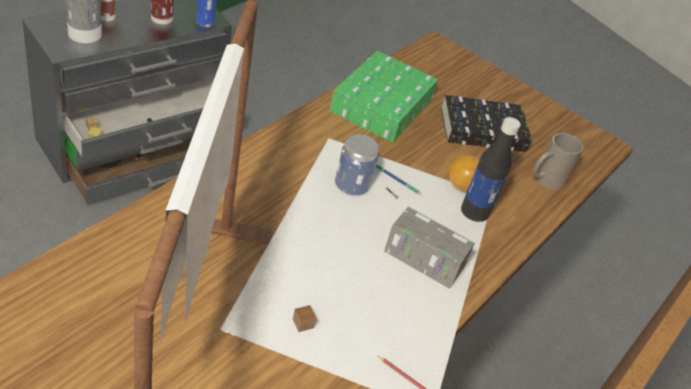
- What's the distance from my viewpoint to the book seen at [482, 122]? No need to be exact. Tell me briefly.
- Roughly 6 feet.
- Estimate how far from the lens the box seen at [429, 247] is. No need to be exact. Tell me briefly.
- The depth is 5 feet.
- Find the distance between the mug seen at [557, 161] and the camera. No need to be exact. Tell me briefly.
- Approximately 5 feet.
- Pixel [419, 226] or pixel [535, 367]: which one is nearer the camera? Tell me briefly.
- pixel [419, 226]
